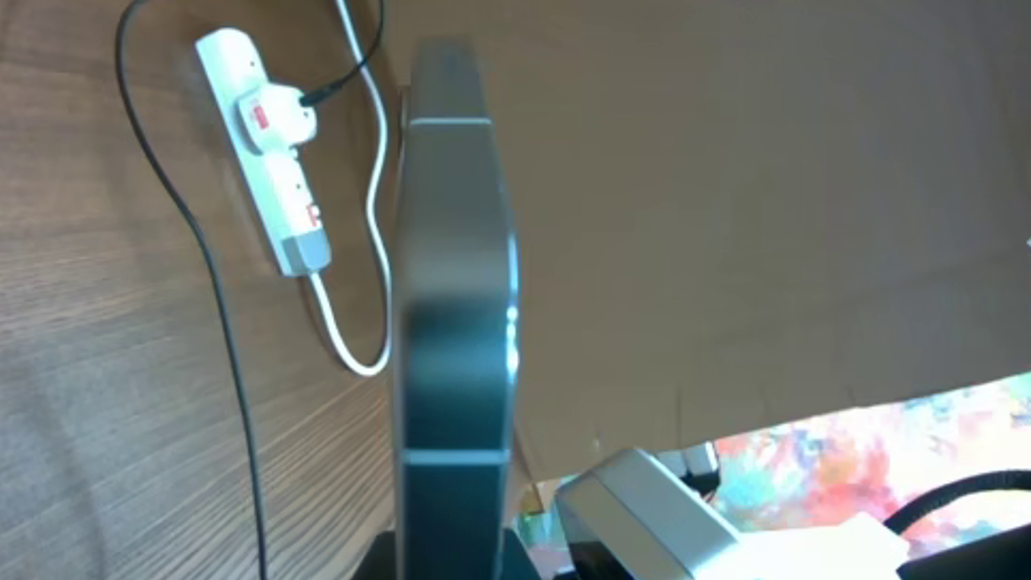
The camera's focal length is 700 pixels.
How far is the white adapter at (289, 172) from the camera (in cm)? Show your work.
Actual span ≈ 20.3 cm
Edge pixels: (236, 30), (325, 266)
Span in pixels = sqrt((325 - 236)^2 + (266 - 30)^2) = 252 px
Depth = focal length * actual span / span in pixels = 700 * 20.3 / 252 = 56.4 cm
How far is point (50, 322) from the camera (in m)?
0.365
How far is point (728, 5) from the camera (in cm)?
81.4
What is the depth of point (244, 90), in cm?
55.0
